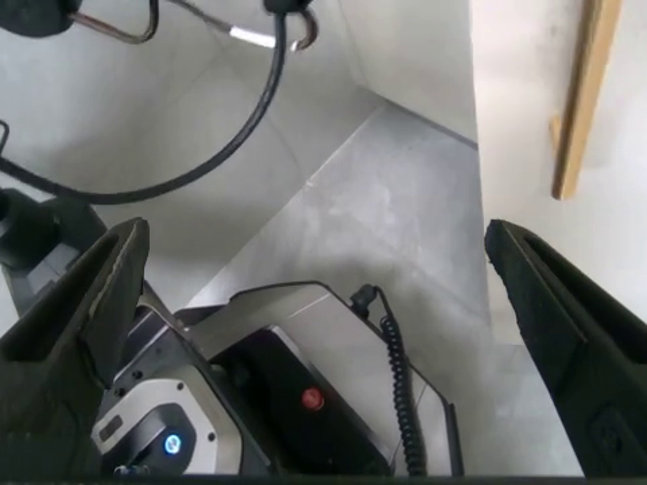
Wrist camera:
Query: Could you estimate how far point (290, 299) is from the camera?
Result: 82.8 centimeters
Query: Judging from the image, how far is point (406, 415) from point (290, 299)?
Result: 28.3 centimeters
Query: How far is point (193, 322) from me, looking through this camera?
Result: 81.5 centimeters
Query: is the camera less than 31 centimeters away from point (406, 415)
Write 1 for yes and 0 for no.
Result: 0
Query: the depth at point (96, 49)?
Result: 60.4 centimeters
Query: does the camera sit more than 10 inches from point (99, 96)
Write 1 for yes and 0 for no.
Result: 1
